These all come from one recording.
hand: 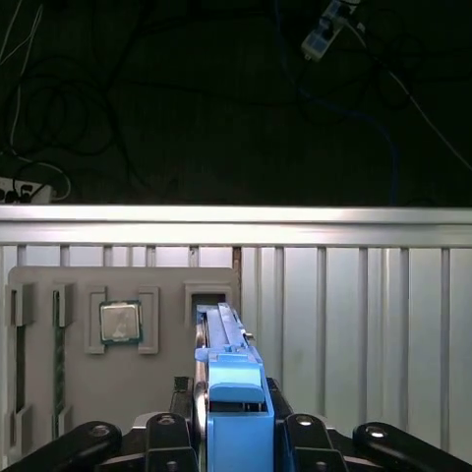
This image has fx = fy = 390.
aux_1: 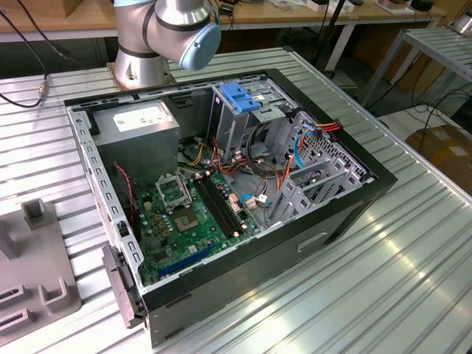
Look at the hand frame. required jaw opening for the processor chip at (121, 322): 1.4 in
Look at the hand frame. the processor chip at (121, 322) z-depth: 13.4 in
